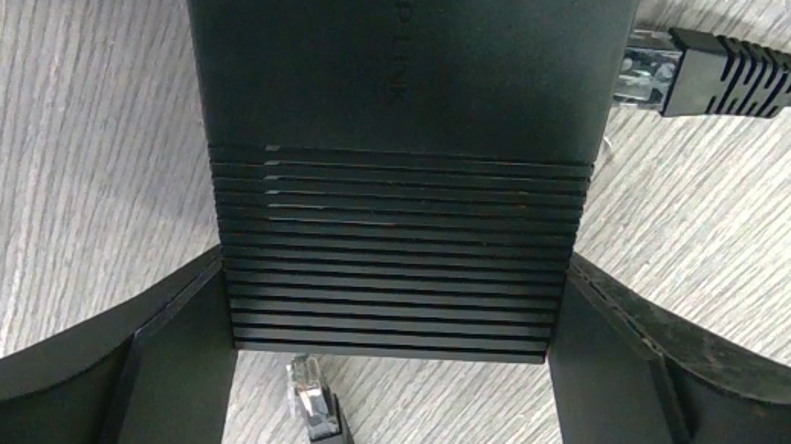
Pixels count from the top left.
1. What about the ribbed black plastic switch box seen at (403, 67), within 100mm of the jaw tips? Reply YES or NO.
YES
